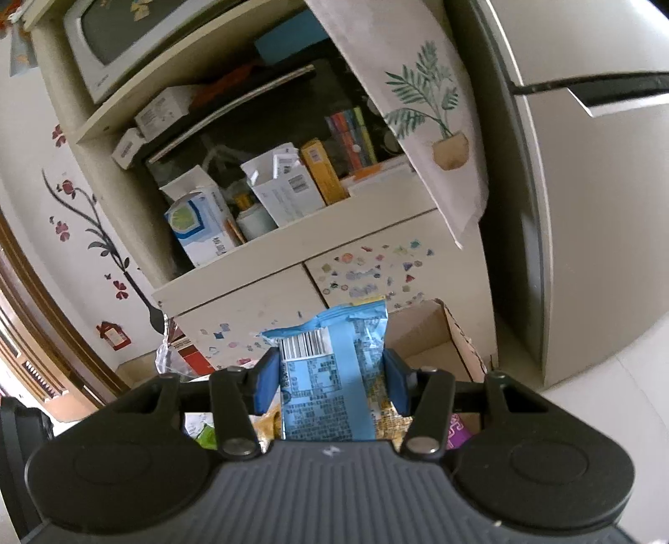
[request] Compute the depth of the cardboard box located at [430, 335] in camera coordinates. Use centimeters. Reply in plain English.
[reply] The camera sees the cardboard box located at [430, 335] at a depth of 37.3 cm.
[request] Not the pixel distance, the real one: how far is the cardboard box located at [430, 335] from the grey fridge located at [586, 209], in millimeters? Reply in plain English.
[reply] The distance separating the cardboard box located at [430, 335] and the grey fridge located at [586, 209] is roughly 272 mm.
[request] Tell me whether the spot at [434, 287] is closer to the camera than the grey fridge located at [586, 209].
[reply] no
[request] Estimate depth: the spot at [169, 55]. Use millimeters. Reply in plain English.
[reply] The distance between the lens and the spot at [169, 55] is 294 mm.
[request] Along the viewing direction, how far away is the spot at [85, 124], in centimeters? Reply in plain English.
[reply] The distance from the camera to the spot at [85, 124] is 32.5 cm.
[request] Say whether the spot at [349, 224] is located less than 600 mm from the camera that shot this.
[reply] yes
